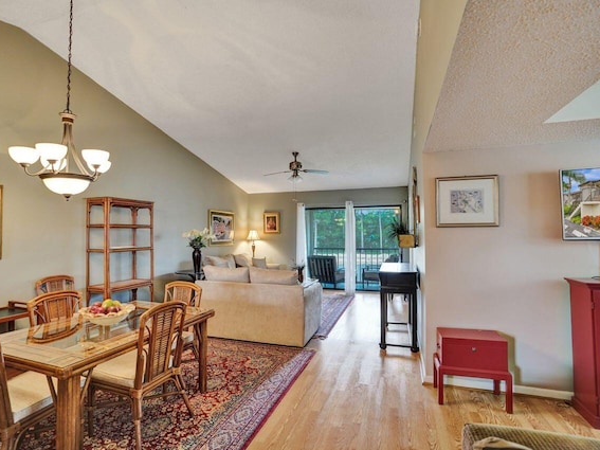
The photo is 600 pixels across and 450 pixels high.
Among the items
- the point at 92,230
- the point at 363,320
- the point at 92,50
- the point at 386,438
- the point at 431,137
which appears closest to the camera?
the point at 386,438

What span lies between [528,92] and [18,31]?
4.83 meters

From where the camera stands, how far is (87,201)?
13.5 ft

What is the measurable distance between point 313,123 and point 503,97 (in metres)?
3.16

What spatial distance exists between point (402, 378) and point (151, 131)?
4959 millimetres

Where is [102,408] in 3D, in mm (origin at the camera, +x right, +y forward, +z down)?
(-1457, 2293, 1344)

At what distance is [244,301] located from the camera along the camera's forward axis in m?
4.06

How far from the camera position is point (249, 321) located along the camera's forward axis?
4.06m

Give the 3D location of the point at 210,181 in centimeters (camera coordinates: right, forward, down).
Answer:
(-190, 667, -91)

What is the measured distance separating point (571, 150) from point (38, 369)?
13.3 ft

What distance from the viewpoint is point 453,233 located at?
9.71 ft

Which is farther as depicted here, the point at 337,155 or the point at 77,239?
the point at 337,155

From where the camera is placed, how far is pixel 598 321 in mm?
2375

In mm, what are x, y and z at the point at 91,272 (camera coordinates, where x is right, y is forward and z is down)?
(-2839, 4237, 646)

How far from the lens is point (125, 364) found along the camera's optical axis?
2.17 metres

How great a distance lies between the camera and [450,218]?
295cm

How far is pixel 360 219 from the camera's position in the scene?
8182mm

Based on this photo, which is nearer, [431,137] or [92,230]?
[431,137]

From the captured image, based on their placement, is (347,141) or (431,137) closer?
(431,137)

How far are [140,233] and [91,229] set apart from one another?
31.2 inches

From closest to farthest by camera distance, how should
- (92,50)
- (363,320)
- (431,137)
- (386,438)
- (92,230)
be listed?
(386,438), (431,137), (92,50), (92,230), (363,320)

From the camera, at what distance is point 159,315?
1981mm

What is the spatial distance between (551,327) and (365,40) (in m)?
3.08
